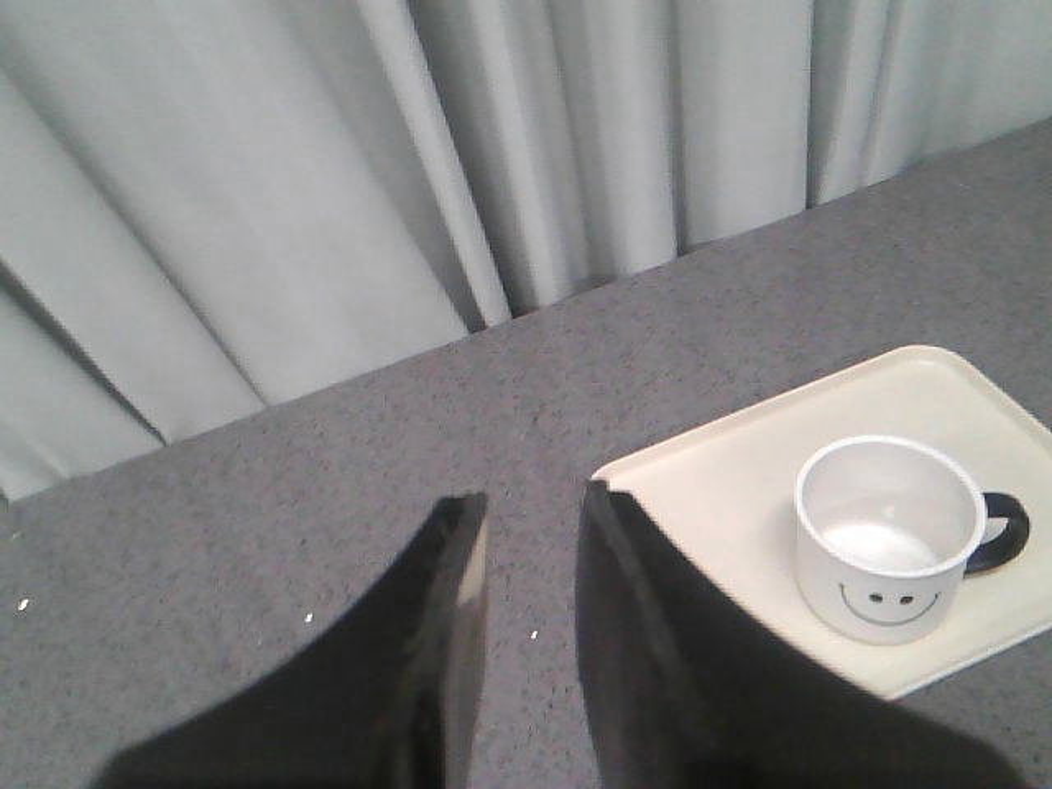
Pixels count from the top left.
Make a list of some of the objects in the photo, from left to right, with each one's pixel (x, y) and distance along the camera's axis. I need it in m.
1. white curtain: [214, 212], 0.596 m
2. cream tray: [719, 490], 0.566 m
3. white mug: [890, 528], 0.503 m

